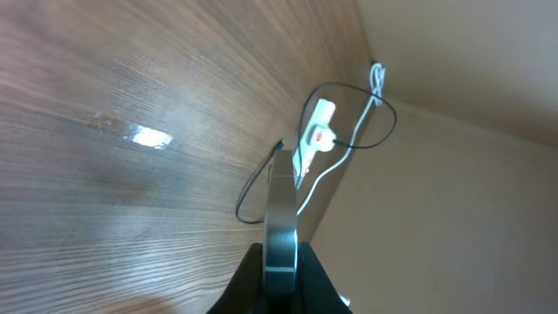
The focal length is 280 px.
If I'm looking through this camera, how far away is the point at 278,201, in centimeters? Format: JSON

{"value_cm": 8.0}

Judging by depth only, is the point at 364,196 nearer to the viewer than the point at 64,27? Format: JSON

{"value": false}

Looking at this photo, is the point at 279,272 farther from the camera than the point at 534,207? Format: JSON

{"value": false}

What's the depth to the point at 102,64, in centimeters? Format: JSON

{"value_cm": 23.9}

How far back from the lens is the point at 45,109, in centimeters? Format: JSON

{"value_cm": 21.9}

